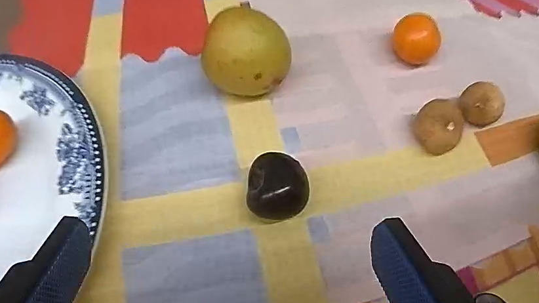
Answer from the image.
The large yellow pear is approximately 0.046 metres in width.
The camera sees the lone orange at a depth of 0.222 metres.
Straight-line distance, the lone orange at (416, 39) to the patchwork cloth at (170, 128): 0.153 metres.
